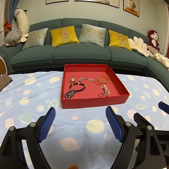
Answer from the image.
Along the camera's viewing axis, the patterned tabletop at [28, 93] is 287 mm out.
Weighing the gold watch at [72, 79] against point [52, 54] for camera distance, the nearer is the gold watch at [72, 79].
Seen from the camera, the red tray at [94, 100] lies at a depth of 248 mm.
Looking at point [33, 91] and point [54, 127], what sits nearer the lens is point [54, 127].
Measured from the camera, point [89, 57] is 893 mm away.
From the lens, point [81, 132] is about 195 mm away.
